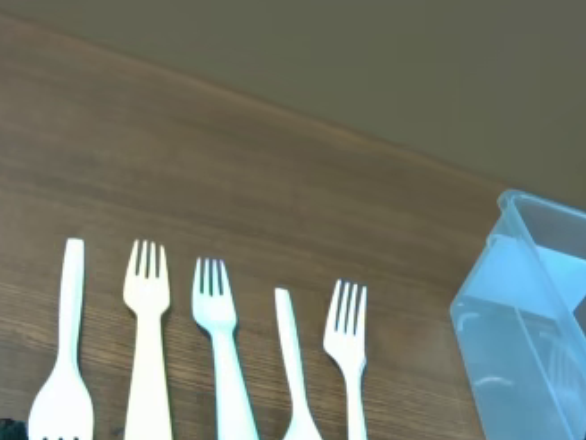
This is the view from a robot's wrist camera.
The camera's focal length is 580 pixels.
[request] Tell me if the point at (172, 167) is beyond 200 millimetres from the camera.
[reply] Yes
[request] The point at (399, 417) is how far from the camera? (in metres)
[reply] Around 0.323 metres
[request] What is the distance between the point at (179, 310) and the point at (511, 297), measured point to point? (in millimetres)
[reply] Around 194 millimetres
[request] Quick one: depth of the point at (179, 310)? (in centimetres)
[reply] Around 33.4 centimetres
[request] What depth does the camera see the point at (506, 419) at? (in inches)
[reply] Around 12.5 inches
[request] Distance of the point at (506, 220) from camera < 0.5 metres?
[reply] Yes
